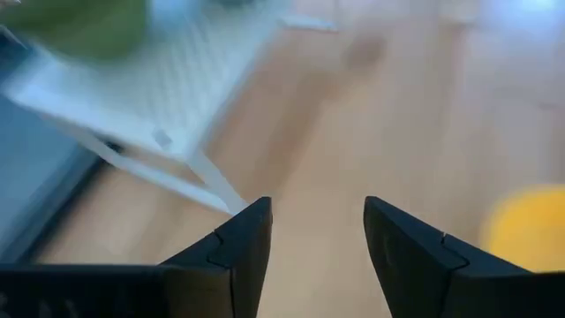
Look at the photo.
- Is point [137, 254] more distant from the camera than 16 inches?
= No.
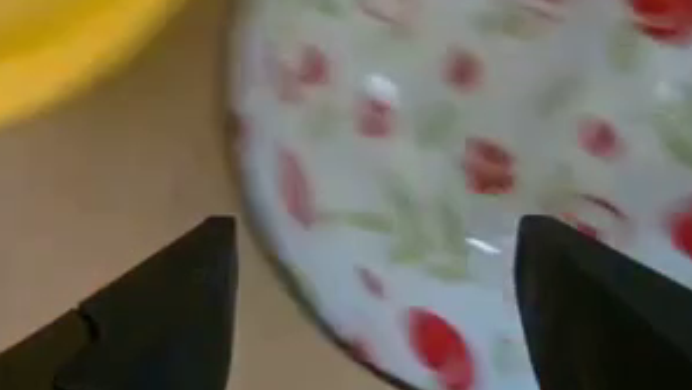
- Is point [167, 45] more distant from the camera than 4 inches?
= Yes.
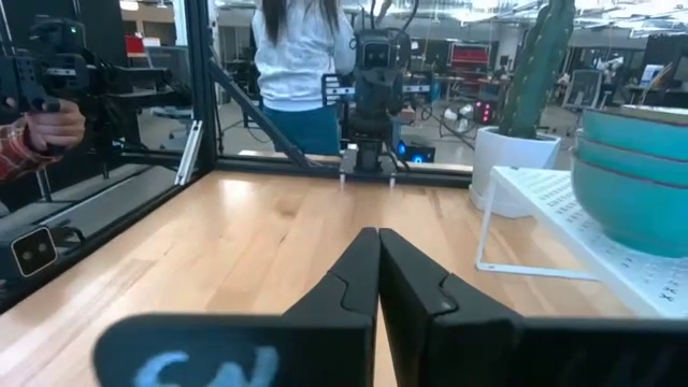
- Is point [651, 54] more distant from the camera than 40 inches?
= Yes.
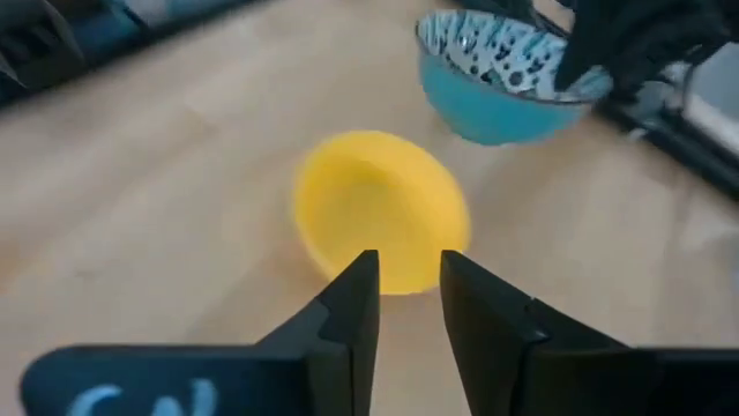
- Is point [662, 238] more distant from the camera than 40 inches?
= No.
